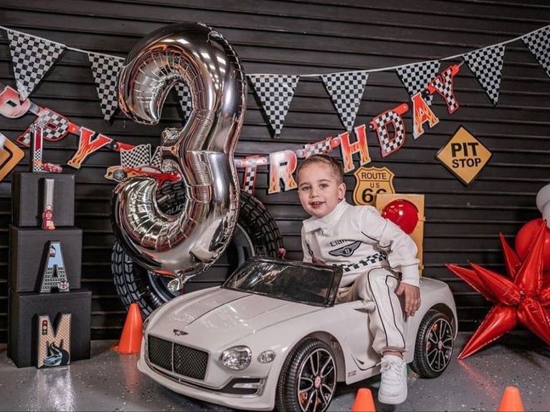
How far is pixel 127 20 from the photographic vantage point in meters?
4.36

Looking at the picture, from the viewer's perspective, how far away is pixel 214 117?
11.2ft

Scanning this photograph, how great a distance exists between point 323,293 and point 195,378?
0.76m

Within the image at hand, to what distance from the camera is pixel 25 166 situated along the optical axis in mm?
4231

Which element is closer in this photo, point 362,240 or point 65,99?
point 362,240

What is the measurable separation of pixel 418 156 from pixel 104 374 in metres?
2.92

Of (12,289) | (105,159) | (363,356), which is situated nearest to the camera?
(363,356)

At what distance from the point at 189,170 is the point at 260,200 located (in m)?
1.27

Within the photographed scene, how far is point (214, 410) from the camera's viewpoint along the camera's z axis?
9.51ft

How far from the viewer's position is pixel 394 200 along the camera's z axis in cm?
437

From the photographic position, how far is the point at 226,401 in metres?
2.63

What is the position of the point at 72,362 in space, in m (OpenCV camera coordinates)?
(-1.21, 0.94, 3.60)

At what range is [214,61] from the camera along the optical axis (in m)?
3.43

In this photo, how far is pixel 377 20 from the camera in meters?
4.75

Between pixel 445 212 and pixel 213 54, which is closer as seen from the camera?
pixel 213 54

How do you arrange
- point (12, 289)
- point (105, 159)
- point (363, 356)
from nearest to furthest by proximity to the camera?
point (363, 356), point (12, 289), point (105, 159)

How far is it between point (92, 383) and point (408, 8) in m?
3.63

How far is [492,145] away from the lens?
499cm

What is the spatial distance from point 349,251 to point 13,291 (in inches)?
80.2

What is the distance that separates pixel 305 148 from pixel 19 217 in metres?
2.10

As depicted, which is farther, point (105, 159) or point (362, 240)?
point (105, 159)

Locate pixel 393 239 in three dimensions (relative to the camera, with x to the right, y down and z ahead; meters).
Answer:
(0.65, 0.19, 3.29)

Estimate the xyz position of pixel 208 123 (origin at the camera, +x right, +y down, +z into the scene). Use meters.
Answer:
(-0.38, -0.47, 3.41)
